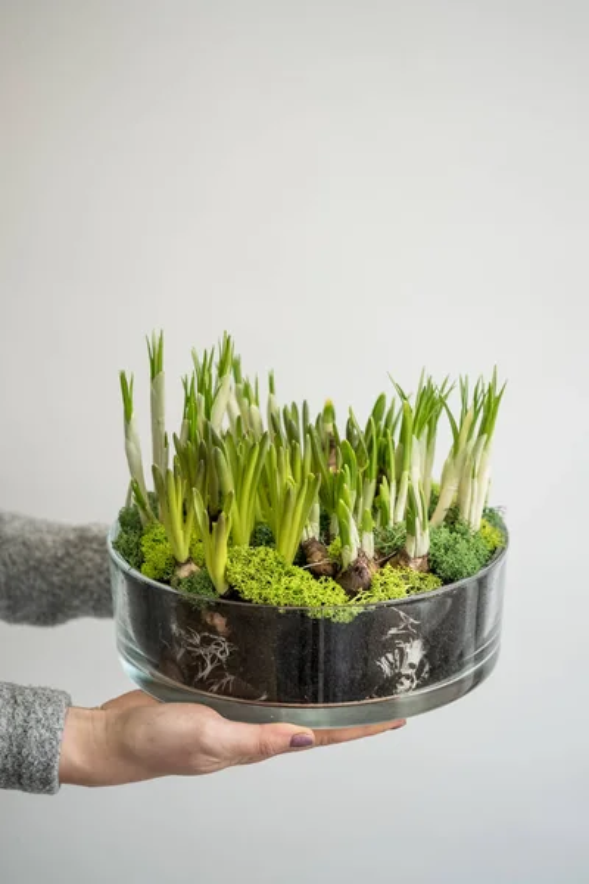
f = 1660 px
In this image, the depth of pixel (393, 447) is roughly 99.2 cm.
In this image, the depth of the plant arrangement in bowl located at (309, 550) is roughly 97.5 cm.
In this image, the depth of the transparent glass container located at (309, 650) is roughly 92.9 cm.
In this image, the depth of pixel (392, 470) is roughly 98.9 cm.
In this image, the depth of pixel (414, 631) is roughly 93.8 cm.
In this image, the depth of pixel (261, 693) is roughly 94.1 cm.
